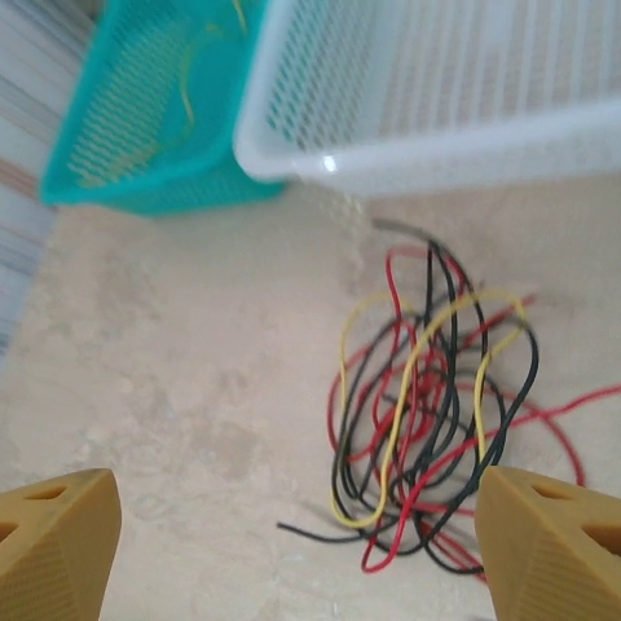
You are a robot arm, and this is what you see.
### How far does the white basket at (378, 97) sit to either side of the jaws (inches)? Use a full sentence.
The lateral shift required before the jaws line up with the white basket at (378, 97) is 2.5 in right.

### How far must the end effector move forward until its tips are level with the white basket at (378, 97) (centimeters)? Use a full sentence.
Looking down the gripper's axis, the fingertips are behind the white basket at (378, 97) by 38.1 cm.

